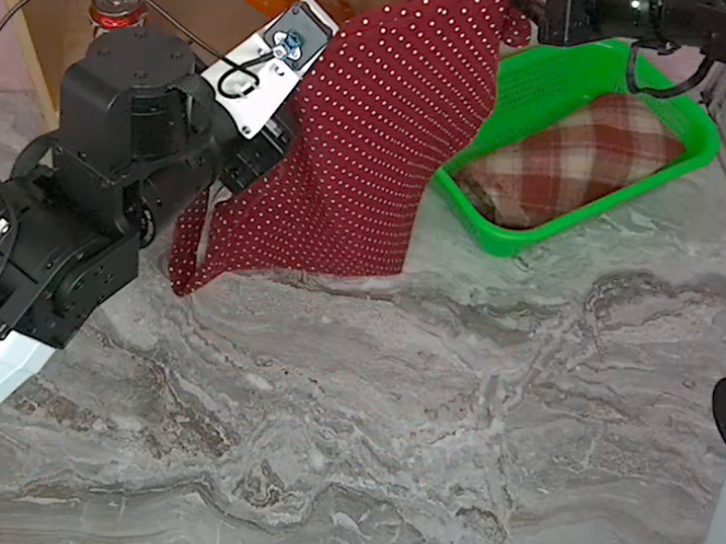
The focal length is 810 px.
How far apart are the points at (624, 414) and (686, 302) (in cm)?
18.1
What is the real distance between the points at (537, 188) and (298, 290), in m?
0.331
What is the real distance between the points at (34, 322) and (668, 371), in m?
0.803
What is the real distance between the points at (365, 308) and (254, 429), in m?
0.203
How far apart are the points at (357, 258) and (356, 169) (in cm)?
18.9
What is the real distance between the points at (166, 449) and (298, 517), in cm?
16.0
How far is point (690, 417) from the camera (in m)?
0.916
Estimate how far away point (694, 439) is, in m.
0.902
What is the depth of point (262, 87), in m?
0.495
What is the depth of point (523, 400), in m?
0.929
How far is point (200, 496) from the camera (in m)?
0.863
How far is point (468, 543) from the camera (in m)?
0.829
